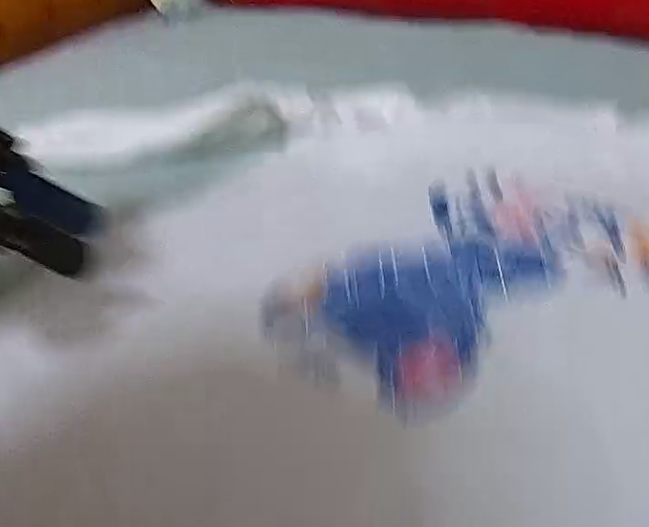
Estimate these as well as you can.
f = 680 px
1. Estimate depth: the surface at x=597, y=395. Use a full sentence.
Seen from the camera, the surface at x=597, y=395 lies at a depth of 0.219 m.
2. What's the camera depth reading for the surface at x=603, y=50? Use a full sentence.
Judging by eye, the surface at x=603, y=50 is 0.667 m from the camera.
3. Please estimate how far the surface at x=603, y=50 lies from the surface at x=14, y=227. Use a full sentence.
The surface at x=14, y=227 lies at a distance from the surface at x=603, y=50 of about 0.622 m.
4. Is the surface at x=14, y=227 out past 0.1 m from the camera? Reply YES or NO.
YES
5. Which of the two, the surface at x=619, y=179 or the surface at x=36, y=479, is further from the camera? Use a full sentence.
In this photo, of the surface at x=619, y=179 and the surface at x=36, y=479, the more distant one is the surface at x=619, y=179.
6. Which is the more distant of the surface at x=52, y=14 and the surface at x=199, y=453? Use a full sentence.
Of the surface at x=52, y=14 and the surface at x=199, y=453, the more distant from the viewpoint is the surface at x=52, y=14.
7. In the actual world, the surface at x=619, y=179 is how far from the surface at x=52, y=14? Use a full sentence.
The real-world distance between the surface at x=619, y=179 and the surface at x=52, y=14 is approximately 1.362 m.
